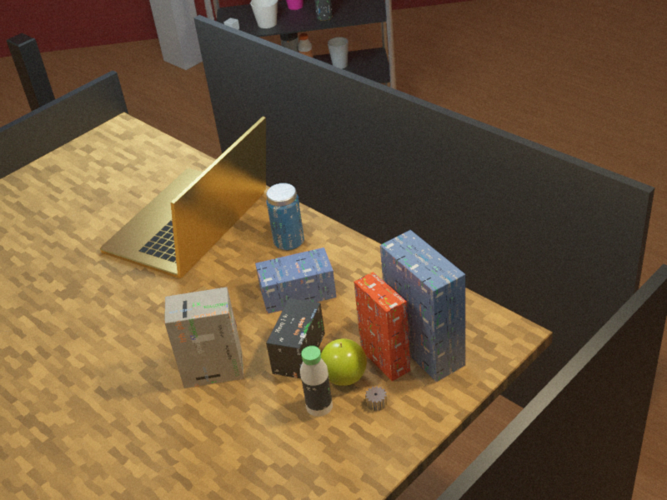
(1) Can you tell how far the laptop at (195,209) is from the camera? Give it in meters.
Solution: Roughly 1.77 m.
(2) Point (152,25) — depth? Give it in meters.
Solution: Roughly 4.08 m.
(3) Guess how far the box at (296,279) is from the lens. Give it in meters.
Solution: Roughly 1.69 m.
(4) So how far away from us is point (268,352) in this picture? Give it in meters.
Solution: Roughly 1.57 m.
